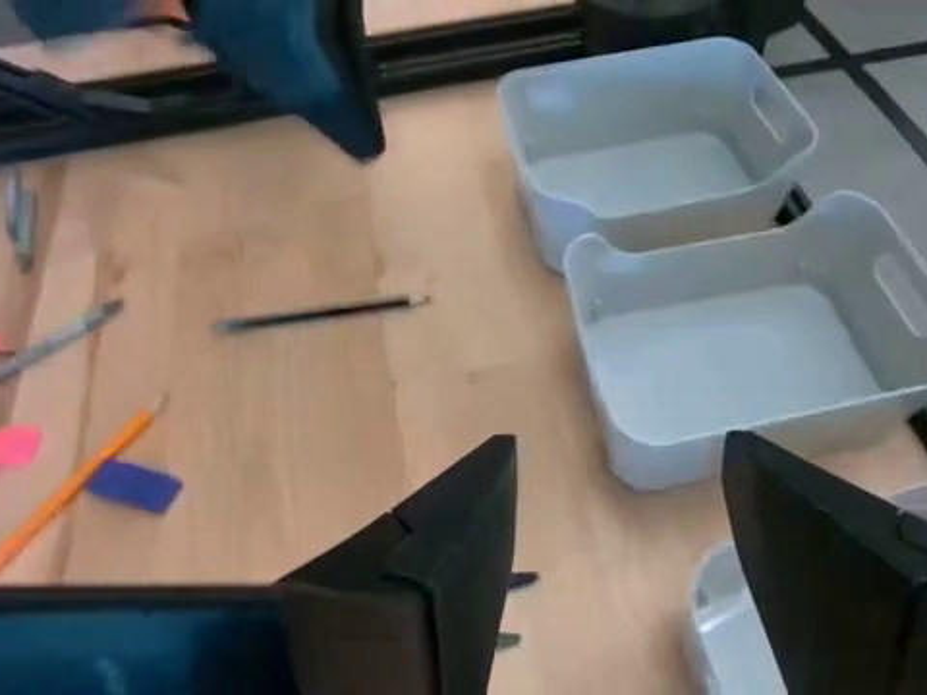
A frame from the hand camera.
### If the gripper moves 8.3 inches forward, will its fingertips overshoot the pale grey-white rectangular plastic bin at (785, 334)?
No

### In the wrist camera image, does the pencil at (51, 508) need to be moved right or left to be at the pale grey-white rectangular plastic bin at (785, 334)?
right

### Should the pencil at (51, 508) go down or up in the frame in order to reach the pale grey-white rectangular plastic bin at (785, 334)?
up

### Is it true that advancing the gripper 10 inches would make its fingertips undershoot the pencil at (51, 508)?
No

